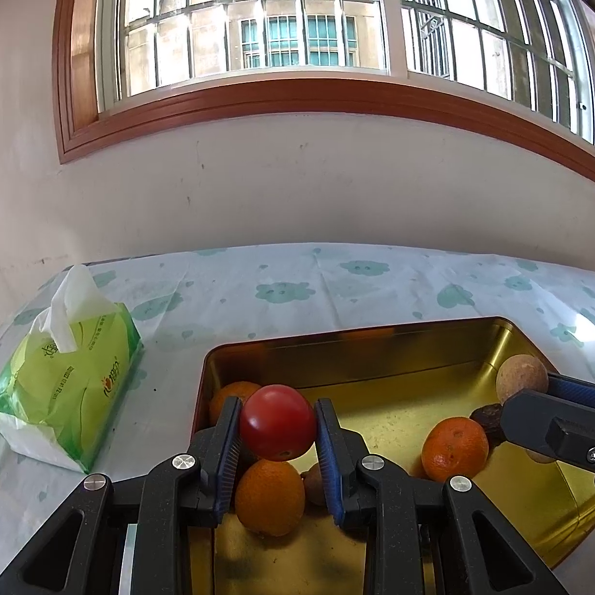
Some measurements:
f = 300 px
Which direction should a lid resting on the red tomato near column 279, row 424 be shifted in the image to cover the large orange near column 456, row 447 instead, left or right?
right
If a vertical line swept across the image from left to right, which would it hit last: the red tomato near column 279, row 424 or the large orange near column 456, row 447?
the large orange
